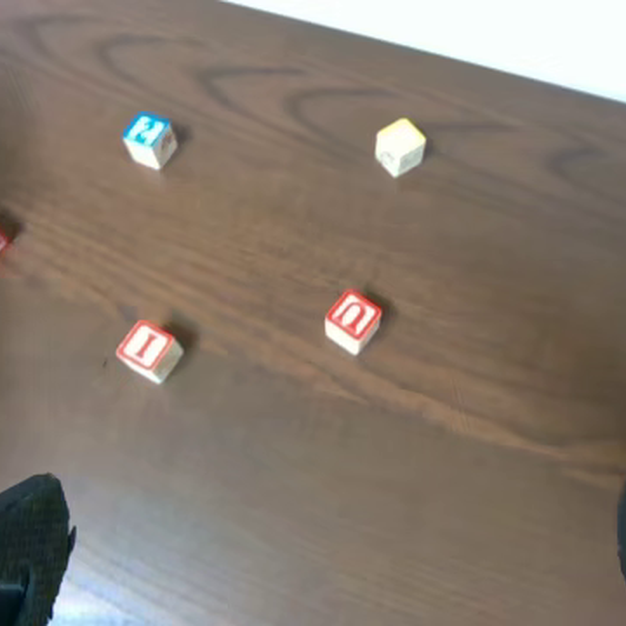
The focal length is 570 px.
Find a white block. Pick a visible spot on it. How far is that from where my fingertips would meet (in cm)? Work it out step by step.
Where the fingertips would meet: pixel (332, 517), depth ≈ 9.5 cm
White block: pixel (399, 150), depth ≈ 46.3 cm
Forward = object depth - fingertip depth = 46.3 - 9.5 = 36.8 cm
Right of the fingertips ≈ 5.4 cm
Down from the fingertips ≈ -16.6 cm
Total distance = sqrt(forward^2 + right^2 + down^2) = sqrt(36.8^2 + 5.4^2 + (-16.6)^2) = 40.7 cm
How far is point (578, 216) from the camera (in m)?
0.472
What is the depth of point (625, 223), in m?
0.470
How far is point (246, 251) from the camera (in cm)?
45.8
